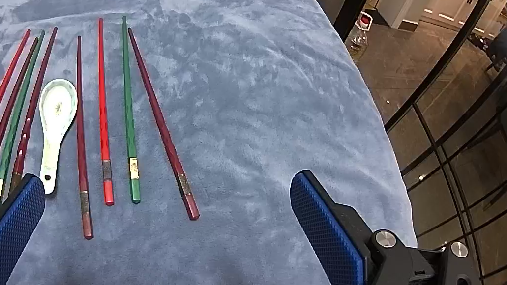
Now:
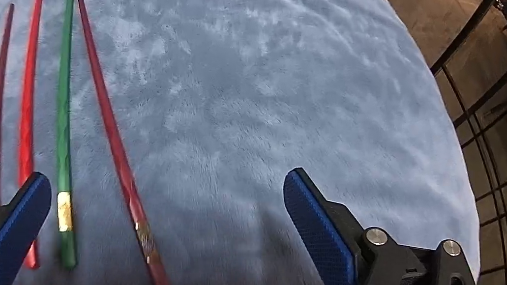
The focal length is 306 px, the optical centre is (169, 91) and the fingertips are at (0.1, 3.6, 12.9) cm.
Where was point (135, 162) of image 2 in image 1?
[176, 143]
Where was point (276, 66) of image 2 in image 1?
[260, 93]
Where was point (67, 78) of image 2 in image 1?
[129, 92]
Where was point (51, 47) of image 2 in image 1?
[114, 71]
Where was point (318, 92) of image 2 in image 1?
[286, 110]
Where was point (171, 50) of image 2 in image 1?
[196, 79]
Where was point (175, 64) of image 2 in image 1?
[198, 88]
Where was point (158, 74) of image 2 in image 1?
[187, 94]
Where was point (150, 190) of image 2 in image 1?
[184, 158]
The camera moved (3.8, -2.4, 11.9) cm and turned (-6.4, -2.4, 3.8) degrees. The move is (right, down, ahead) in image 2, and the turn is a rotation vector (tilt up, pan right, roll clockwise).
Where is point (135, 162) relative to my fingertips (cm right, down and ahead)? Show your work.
Same point in image 1: (176, 143)
Lens distortion: small
Without the rotation = (176, 143) rotated by (6.4, 2.4, -3.8) degrees = (191, 107)
Shift in x = 191 - 135 = 56 px
Pixels from centre = 191 - 169 = 22 px
Depth = (focal length * move right - pixels from centre * move ahead) / shift = (306 * 3.8 - 22 * 11.9) / 56 = (1162.8 - 261.8) / 56 = 901 / 56 = 16.1 cm
Right of the camera = (x - centre x) * depth / focal length = (135 - 169) * 16.1 / 306 = -1.8 cm
Down from the camera = (y - centre y) * depth / focal length = (162 - 91) * 16.1 / 306 = 3.7 cm
Offset = (right, down, depth) - fingertips = (-1.8, 3.7, 16.1) - (0.1, 3.6, 12.9) = (-1.9, 0.1, 3.2) cm
Would the fingertips close on that exact spot? no
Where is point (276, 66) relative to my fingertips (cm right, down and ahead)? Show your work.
Same point in image 1: (260, 93)
Lens distortion: small
Without the rotation = (260, 93) rotated by (6.4, 2.4, -3.8) degrees = (274, 52)
Shift in y = 52 - 66 = -14 px
Pixels from centre = 52 - 91 = -39 px
Depth = (focal length * move down - pixels from centre * move ahead) / shift = (306 * (-2.4) - (-39) * 11.9) / (-14) = (-734.4 - (-464.1)) / (-14) = -270.3 / (-14) = 19.3 cm
Right of the camera: about 7.1 cm
Down from the camera: about -1.7 cm
Offset = (right, down, depth) - fingertips = (7.1, -1.7, 19.3) - (0.1, 3.6, 12.9) = (7.0, -5.3, 6.4) cm
Would the fingertips close on that exact spot? no
